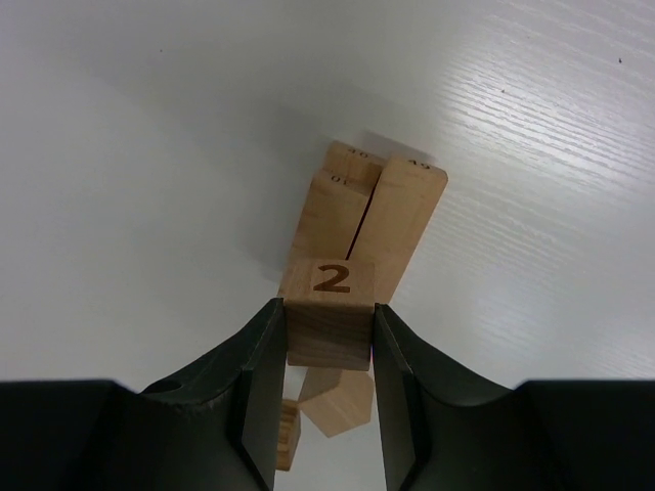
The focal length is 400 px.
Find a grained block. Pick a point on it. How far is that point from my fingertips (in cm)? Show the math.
Where the fingertips would meet: at (327, 309), depth ≈ 14.9 cm
Grained block: at (329, 301), depth ≈ 13.2 cm
Forward = object depth - fingertip depth = 13.2 - 14.9 = -1.7 cm
Right of the fingertips ≈ 0.1 cm
Down from the fingertips ≈ -0.5 cm
Distance = √(forward² + right² + down²) = √((-1.7)² + 0.1² + (-0.5)²) = 1.8 cm
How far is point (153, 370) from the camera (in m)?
0.266
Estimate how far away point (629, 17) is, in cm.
14.5
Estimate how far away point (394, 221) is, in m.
0.163
